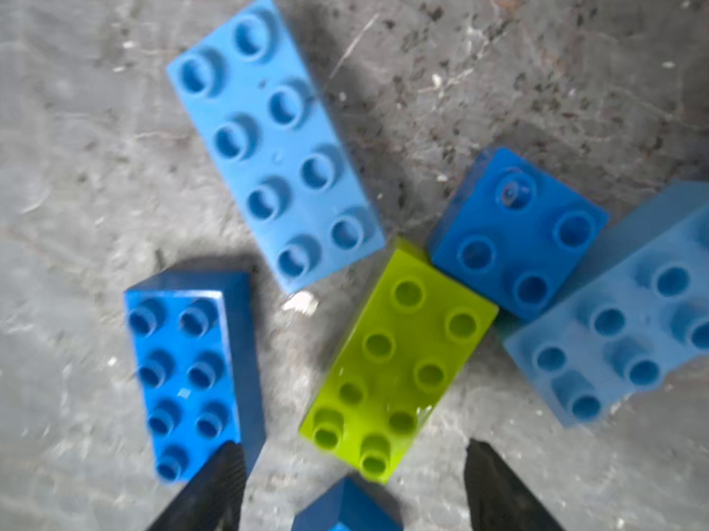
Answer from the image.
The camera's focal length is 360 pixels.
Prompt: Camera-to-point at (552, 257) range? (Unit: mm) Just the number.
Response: 90

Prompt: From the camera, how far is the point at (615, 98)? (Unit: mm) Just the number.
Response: 95

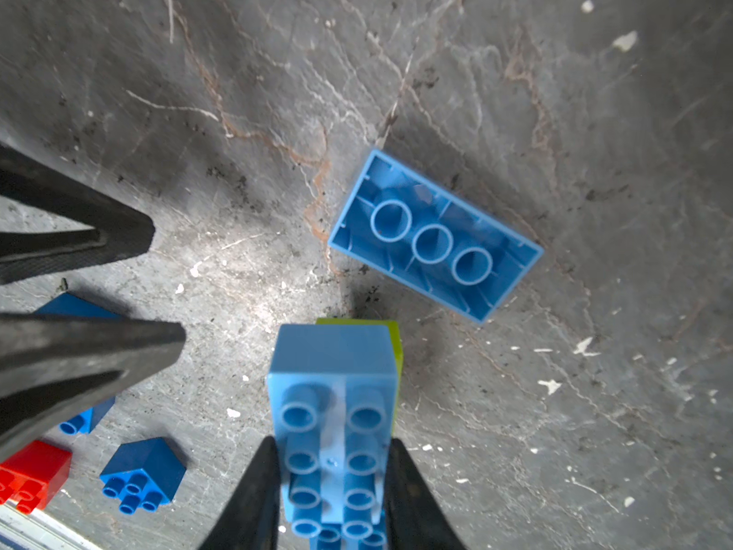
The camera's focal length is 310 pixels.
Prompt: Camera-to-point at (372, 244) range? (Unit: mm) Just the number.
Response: 112

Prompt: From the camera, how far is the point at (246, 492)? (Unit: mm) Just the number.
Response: 69

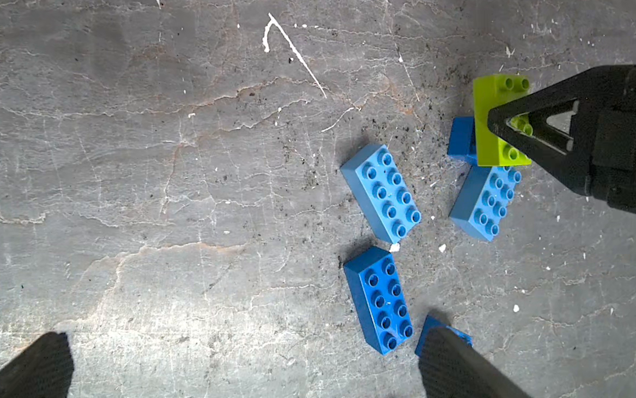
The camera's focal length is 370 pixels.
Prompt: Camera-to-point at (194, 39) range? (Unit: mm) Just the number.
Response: 213

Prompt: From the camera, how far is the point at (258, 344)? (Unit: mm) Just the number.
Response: 264

